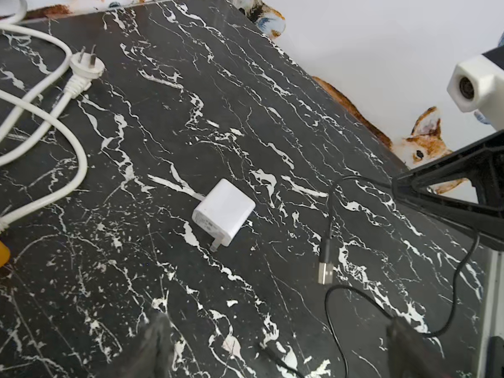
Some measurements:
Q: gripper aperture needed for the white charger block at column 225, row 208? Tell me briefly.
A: Looks like 4.8 cm.
